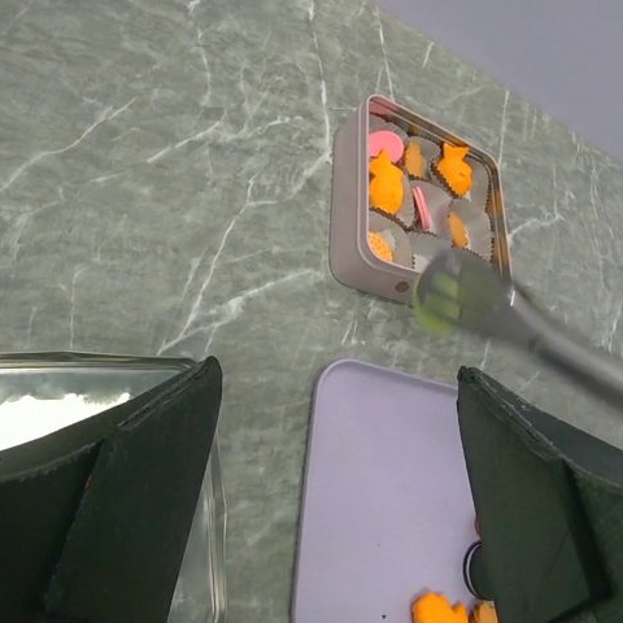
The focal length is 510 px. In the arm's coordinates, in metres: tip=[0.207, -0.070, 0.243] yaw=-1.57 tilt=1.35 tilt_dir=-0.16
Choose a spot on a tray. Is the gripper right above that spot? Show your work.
Tray: at (387, 532)
Where the gripper would land: (144, 460)
Gap right in the image ~ 0.193 m
Gap up in the image ~ -0.039 m
Image right, in the arm's axes = (cos(yaw), sin(yaw)) = (cos(-1.57), sin(-1.57)) = (0.001, -1.000)
Image up, in the arm's axes = (-sin(yaw), cos(yaw)) = (1.000, 0.001)
Move = gap right * image right + gap up * image up = 0.193 * (0.001, -1.000) + (-0.039) * (1.000, 0.001) = (-0.039, -0.193) m
Target = tip + move = (0.207, -0.070) + (-0.039, -0.193) = (0.168, -0.263) m
Distance to move = sqrt((-0.039)**2 + (-0.193)**2) = 0.197 m
Lined up (within 0.02 m)? 0.197 >= 0.02, so no
